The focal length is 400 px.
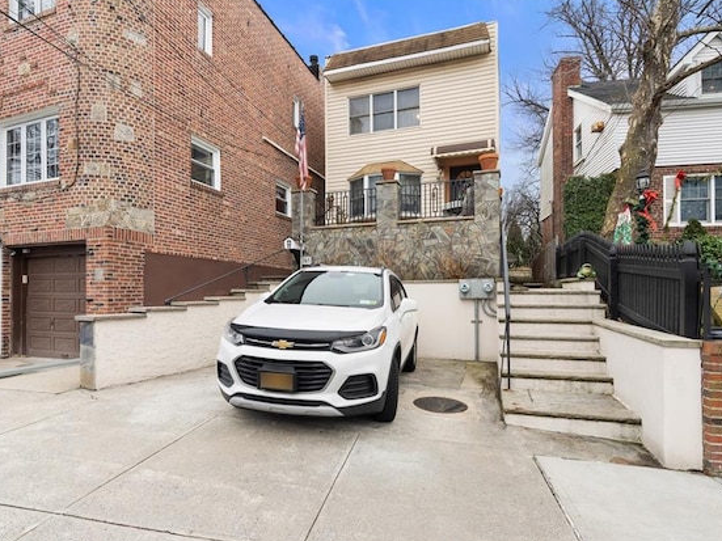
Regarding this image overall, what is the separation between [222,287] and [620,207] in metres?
9.66

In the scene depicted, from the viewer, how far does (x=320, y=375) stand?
362cm

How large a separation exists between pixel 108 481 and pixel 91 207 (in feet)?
18.2

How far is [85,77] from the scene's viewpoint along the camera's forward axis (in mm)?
7077

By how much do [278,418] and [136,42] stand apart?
7399 millimetres

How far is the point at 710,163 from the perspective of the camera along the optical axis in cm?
1236

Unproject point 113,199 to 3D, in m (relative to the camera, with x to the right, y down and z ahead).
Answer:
(-4.34, -1.24, 6.99)

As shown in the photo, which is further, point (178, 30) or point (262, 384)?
point (178, 30)

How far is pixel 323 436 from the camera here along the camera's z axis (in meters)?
3.83

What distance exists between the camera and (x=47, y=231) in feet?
24.1

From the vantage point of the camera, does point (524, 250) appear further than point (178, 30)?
Yes

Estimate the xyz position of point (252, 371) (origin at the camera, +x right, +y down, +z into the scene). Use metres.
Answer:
(-1.03, 0.95, 3.77)

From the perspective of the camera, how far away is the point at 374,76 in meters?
13.0

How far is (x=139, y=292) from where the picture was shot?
7.24 meters

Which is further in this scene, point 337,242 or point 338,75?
point 338,75

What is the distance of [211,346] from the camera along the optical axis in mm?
7485

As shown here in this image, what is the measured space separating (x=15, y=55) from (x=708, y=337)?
11705 millimetres

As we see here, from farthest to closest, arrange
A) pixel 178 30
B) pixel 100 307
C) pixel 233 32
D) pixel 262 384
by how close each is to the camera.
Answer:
pixel 233 32
pixel 178 30
pixel 100 307
pixel 262 384

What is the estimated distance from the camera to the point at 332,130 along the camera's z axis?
1360 centimetres

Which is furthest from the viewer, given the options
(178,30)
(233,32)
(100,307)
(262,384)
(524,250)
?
(524,250)

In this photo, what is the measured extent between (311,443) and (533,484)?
6.21ft

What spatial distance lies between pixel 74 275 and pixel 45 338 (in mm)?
1538

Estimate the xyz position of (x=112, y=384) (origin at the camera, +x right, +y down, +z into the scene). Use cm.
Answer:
(-358, 164, 573)
